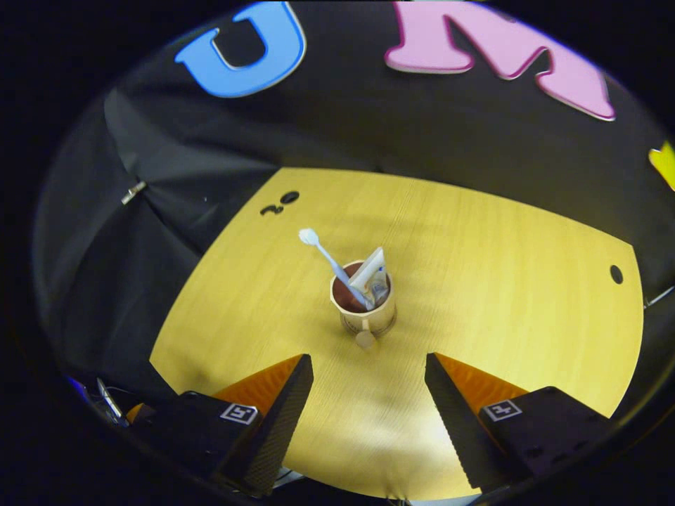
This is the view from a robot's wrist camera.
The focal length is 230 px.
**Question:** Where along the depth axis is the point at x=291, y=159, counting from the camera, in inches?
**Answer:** 22.8 in

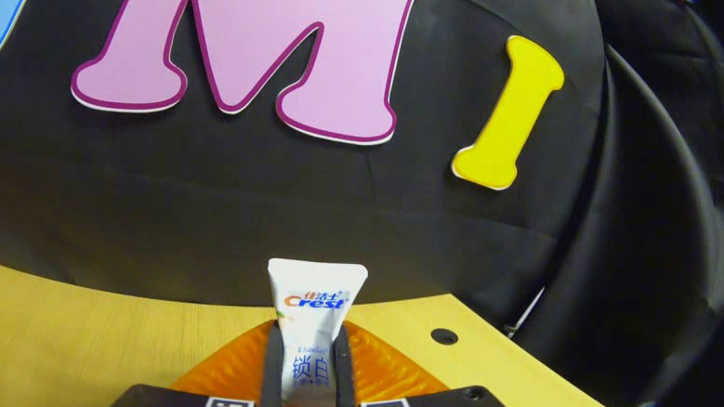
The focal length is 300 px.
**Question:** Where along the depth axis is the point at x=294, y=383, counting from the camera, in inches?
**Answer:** 3.8 in

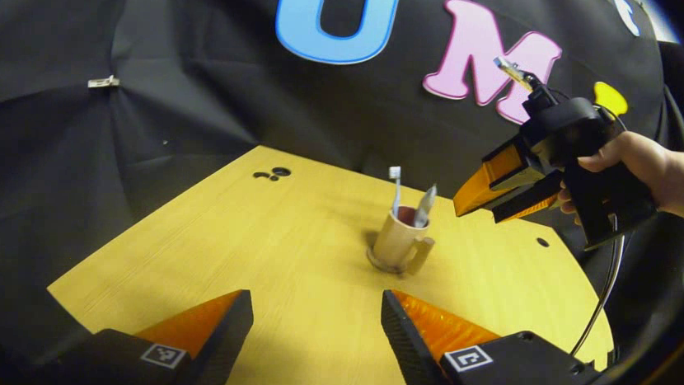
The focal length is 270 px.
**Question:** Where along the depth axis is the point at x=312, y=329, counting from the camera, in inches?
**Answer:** 12.2 in

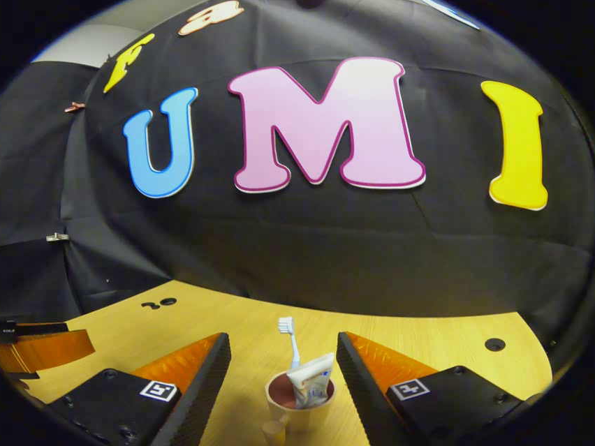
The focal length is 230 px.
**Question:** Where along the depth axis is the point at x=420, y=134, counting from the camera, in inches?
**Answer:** 13.0 in

